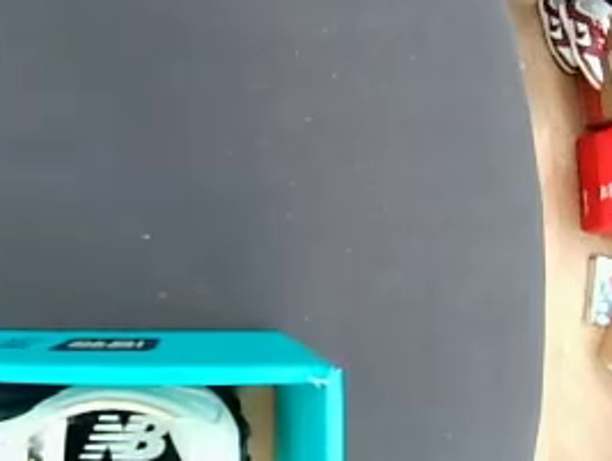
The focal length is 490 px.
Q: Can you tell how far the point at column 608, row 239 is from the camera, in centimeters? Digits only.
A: 133.1
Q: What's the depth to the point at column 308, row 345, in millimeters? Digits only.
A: 337
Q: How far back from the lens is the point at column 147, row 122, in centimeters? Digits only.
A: 33.0
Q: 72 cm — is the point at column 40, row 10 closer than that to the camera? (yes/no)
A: yes
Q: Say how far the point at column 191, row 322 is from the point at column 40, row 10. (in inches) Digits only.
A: 11.0
